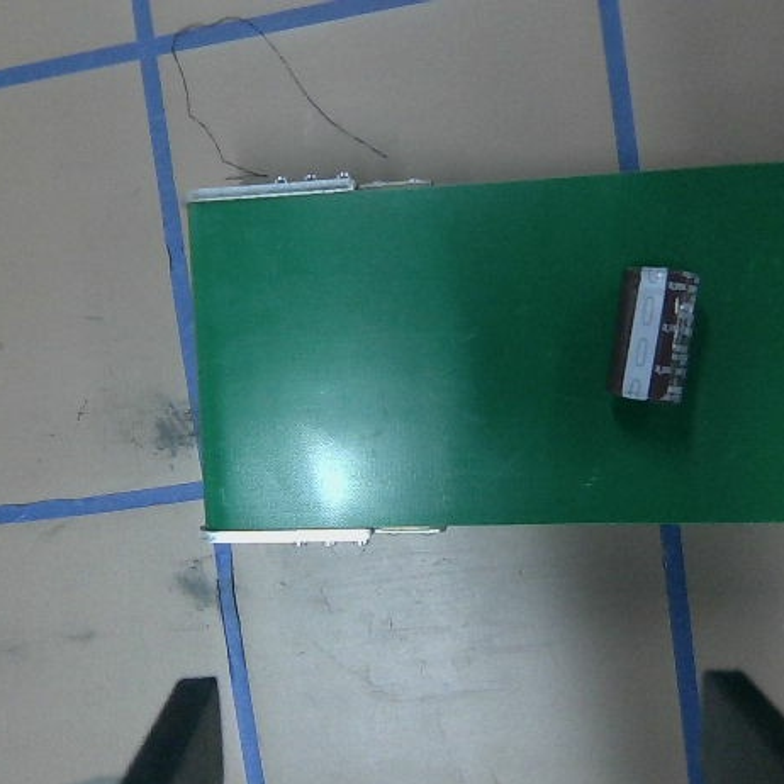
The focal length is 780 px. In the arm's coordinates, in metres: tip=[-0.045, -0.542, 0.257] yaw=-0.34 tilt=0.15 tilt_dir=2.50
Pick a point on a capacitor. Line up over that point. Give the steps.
Capacitor: at (650, 357)
Spot straight below the gripper: (481, 514)
Offset right in the image ≈ 0.068 m
Offset up in the image ≈ 0.068 m
Image right, in the arm's axes = (cos(yaw), sin(yaw)) = (cos(-0.34), sin(-0.34)) = (0.943, -0.333)
Image up, in the arm's axes = (-sin(yaw), cos(yaw)) = (0.333, 0.943)
Move = offset right * image right + offset up * image up = 0.068 * (0.943, -0.333) + 0.068 * (0.333, 0.943) = (0.087, 0.041) m
New position = tip + move = (-0.045, -0.542) + (0.087, 0.041) = (0.042, -0.501) m
Length of the move = sqrt(0.087^2 + 0.041^2) = 0.096 m
Lined up before moving (within 0.02 m)? 0.096 >= 0.02, so no
